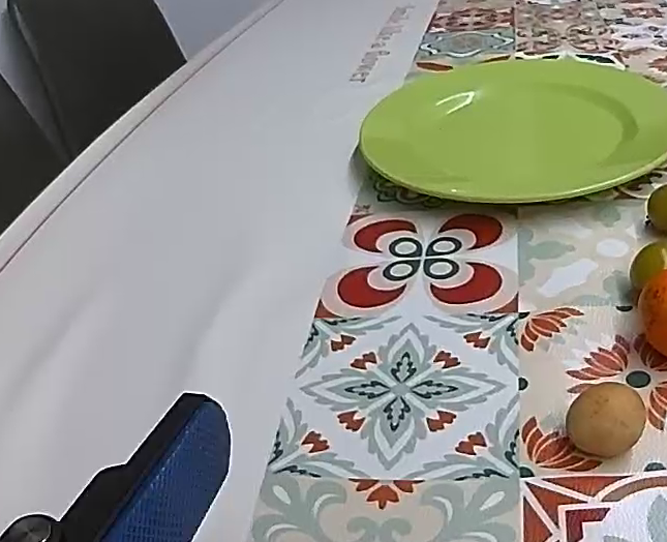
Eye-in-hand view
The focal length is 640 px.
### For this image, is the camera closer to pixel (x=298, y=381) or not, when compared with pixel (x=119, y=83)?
Yes.

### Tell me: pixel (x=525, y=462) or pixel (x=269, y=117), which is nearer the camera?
pixel (x=525, y=462)

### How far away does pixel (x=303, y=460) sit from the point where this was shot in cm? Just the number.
24.3

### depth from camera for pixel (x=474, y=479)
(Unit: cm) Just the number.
21.8

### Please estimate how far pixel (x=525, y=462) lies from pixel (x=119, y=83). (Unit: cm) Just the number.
111.9

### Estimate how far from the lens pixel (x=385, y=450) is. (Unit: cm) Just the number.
23.9

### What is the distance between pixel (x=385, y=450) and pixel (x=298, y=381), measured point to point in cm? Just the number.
5.7

